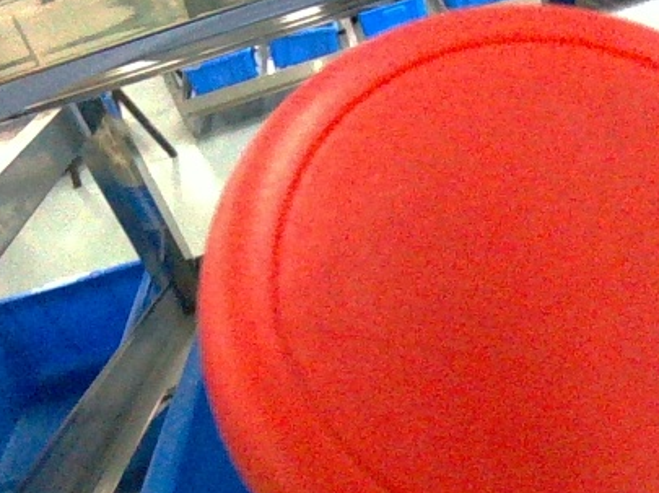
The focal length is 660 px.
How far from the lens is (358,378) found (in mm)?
64

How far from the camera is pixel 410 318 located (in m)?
0.065

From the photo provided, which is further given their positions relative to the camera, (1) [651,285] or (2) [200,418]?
(2) [200,418]

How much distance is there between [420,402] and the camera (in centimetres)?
6.3

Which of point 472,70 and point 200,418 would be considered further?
point 200,418

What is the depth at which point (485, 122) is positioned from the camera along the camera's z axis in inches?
2.79

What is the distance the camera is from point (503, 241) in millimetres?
67

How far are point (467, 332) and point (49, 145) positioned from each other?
0.888 meters

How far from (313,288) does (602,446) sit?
0.107 feet

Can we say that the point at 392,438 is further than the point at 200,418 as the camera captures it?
No

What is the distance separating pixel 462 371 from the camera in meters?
0.063

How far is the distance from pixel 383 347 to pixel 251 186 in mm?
23

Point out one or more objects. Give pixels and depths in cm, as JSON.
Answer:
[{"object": "red button", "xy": [544, 319], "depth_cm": 6.5}]

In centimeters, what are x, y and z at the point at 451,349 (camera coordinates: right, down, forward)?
(1.2, 1.0, 6.4)

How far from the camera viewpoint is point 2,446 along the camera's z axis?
44.63 inches

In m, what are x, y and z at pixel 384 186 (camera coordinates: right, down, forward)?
(0.006, -0.006, 0.070)

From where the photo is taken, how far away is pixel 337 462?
6.1 cm
